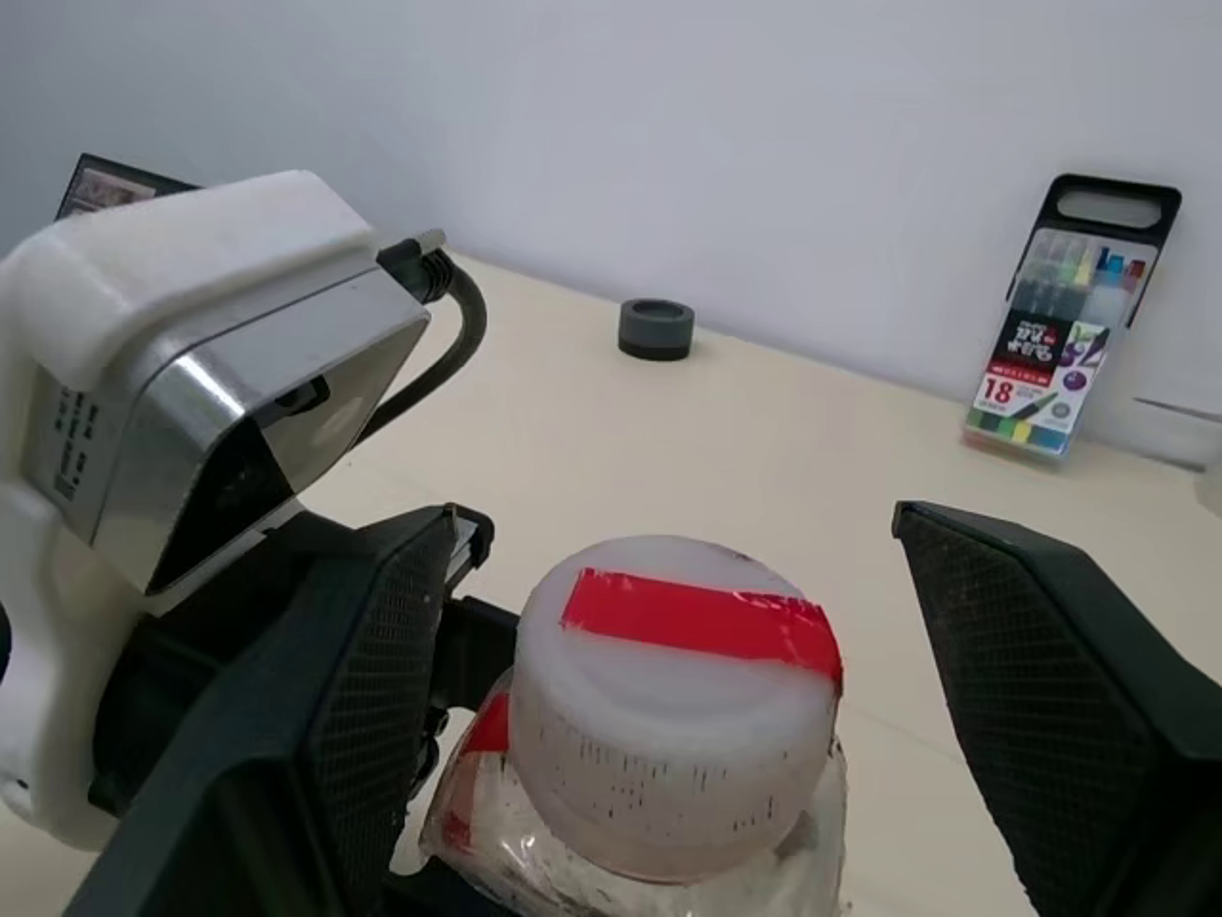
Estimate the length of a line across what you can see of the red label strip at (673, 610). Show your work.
True span ≈ 3.4 cm
Endpoints: (575, 587), (836, 649)
Apparent span = √((836 - 575)² + (649 - 587)²) = 268 px
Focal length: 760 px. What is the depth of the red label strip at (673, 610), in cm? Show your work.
Distance = focal length · true span / apparent span = 760 · 3.4 / 268 = 9.6 cm
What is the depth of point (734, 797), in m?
0.085
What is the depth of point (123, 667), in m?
0.127
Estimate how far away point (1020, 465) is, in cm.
53.6
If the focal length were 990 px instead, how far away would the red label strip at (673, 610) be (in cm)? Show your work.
Distance = focal length · true span / apparent span = 990 · 3.4 / 268 = 12.6 cm
